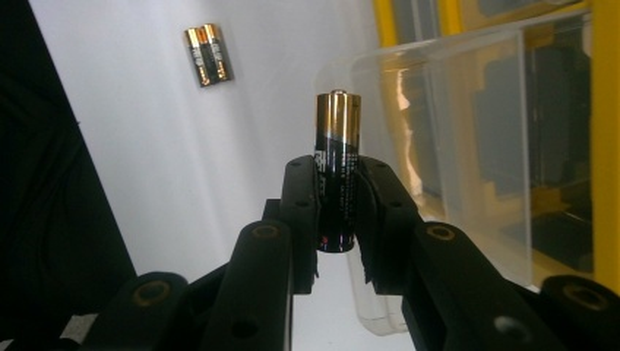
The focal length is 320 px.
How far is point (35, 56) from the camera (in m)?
0.352
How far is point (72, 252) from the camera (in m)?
0.380
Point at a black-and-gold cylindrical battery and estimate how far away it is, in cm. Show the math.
Position in the image: (337, 144)
Edge pixels: (332, 252), (339, 91)
Apparent span = √((339 - 332)² + (252 - 91)²) = 161 px
Physical span ≈ 5.3 cm
Distance from the camera = focal length × physical span / apparent span = 320 × 5.3 / 161 = 10.5 cm
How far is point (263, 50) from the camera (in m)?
0.292
